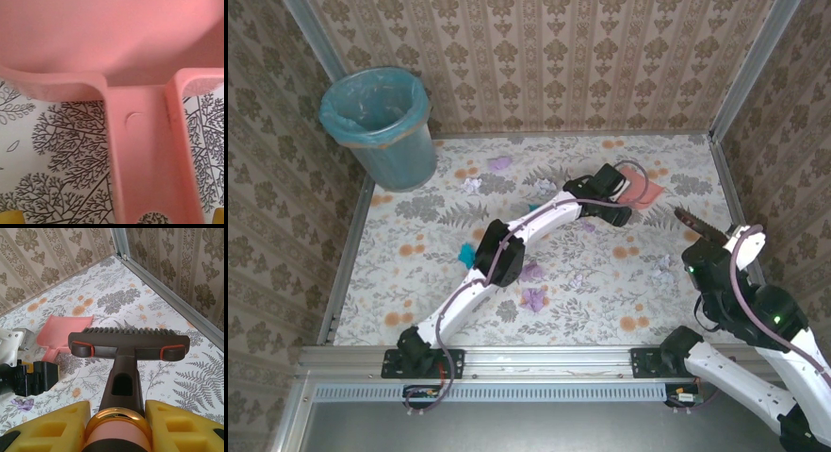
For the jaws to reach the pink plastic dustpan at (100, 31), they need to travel 0.9 cm to the left, 6.4 cm up and 6.0 cm forward.
